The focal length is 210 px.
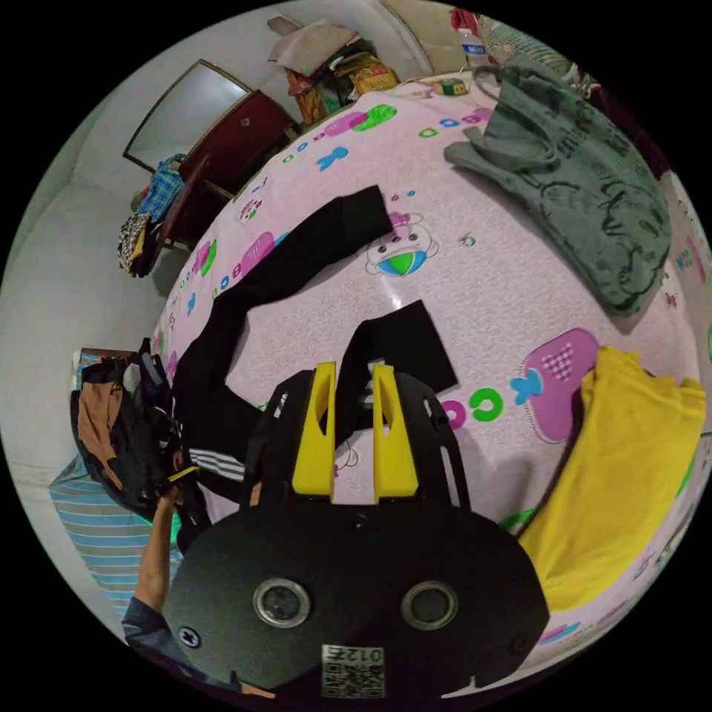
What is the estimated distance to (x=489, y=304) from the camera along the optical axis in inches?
8.32

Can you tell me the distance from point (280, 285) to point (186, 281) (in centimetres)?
65.0

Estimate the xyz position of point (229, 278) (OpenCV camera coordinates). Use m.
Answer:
(-0.326, -0.215, 0.459)

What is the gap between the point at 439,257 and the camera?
23.8cm

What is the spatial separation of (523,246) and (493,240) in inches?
1.59

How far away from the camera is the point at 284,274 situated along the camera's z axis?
1.111 ft

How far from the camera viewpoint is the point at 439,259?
23.8cm

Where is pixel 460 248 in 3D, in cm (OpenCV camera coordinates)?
(13.4, -14.5, 22.6)

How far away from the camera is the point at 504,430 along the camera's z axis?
0.196 m

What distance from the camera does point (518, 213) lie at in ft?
0.612

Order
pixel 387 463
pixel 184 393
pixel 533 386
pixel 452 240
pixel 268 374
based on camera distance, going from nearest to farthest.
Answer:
1. pixel 387 463
2. pixel 533 386
3. pixel 452 240
4. pixel 268 374
5. pixel 184 393

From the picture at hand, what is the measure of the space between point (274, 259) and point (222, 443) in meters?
0.431

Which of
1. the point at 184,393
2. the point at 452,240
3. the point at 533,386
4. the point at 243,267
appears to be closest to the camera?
the point at 533,386

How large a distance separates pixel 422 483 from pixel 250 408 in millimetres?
397

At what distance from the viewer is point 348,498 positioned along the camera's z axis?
0.279 m

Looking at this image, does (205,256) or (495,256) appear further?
(205,256)

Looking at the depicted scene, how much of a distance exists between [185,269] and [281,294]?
2.395ft

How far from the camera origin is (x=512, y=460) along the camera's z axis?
0.188m

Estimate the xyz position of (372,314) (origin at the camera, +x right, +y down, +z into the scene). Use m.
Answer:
(0.023, -0.063, 0.275)

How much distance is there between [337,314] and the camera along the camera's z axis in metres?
0.301

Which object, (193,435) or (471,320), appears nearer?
(471,320)

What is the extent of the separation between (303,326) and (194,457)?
1.946 feet

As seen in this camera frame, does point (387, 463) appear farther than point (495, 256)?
No
